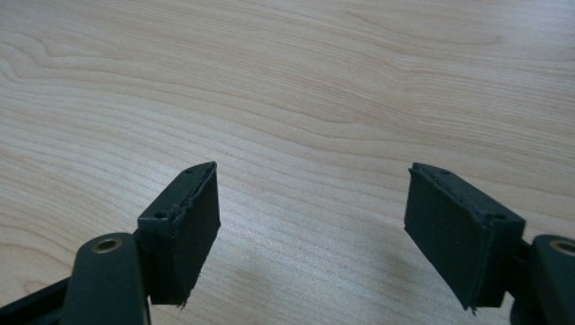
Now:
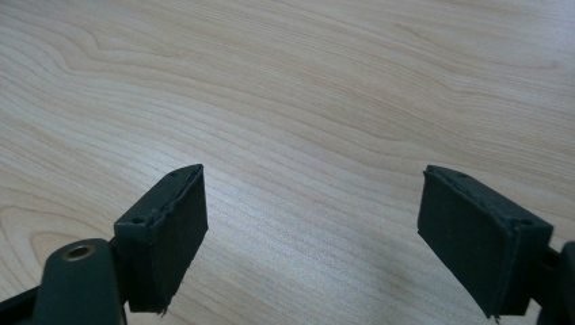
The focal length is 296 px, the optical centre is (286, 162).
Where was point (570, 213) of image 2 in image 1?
[513, 179]
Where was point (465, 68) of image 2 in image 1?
[413, 48]
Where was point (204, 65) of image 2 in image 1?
[155, 65]
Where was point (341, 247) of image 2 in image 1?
[289, 232]
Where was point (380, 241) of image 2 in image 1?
[328, 223]
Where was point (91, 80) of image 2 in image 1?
[40, 87]
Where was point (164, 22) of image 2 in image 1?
[117, 26]
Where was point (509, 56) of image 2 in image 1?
[455, 34]
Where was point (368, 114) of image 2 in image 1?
[317, 100]
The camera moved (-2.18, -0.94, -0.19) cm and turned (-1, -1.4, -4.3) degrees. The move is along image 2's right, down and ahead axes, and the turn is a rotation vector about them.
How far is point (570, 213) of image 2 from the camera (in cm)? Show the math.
In image 1: (513, 179)
Lens distortion: small
With the camera's turn undone = (513, 179) rotated by (1, 1.4, 4.3) degrees = (523, 192)
Parallax in x = 523 - 570 = -47 px
Pixels from centre = 523 - 286 = 237 px
Depth = (focal length * move right - pixels from centre * move ahead) / parallax = (296 * (-2.18) - 237 * (-0.19)) / (-47) = (-645.28 - (-45.03)) / (-47) = -600.25 / (-47) = 12.8 cm
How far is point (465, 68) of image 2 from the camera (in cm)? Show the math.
In image 1: (413, 48)
Lens distortion: small
With the camera's turn undone = (413, 48) rotated by (1, 1.4, 4.3) degrees = (431, 51)
Parallax in x = 431 - 465 = -34 px
Pixels from centre = 431 - 286 = 145 px
Depth = (focal length * move right - pixels from centre * move ahead) / parallax = (296 * (-2.18) - 145 * (-0.19)) / (-34) = (-645.28 - (-27.55)) / (-34) = -617.73 / (-34) = 18.2 cm
